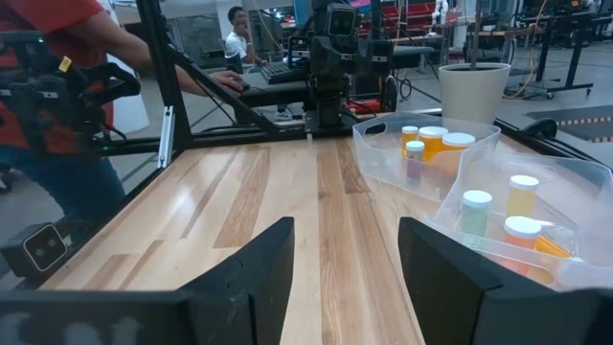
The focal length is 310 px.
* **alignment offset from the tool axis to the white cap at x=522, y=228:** 0.17 metres right; 0.08 metres down
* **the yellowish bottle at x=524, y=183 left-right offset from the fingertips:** 0.22 metres right
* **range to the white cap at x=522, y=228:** 0.26 metres
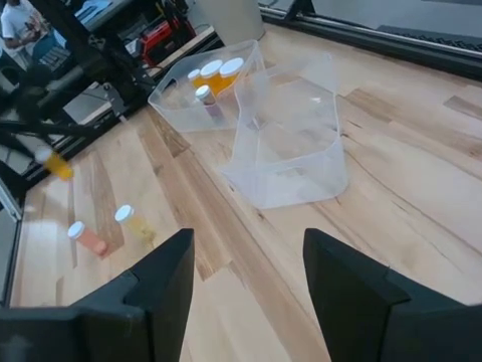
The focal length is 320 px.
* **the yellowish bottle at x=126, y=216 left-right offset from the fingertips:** 0.13 metres left
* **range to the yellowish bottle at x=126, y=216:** 0.44 metres
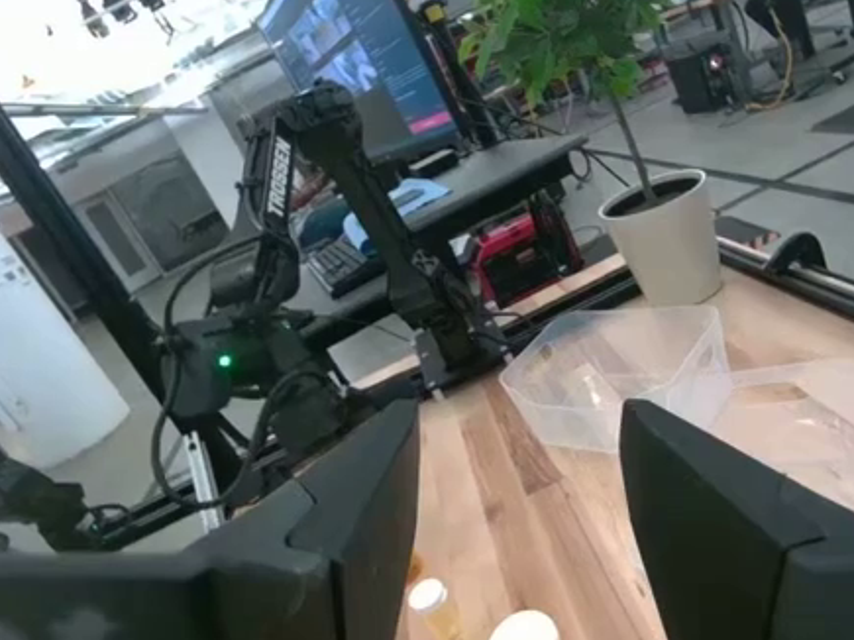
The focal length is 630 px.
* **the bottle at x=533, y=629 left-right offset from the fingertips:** 0.04 metres right
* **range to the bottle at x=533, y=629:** 0.38 metres
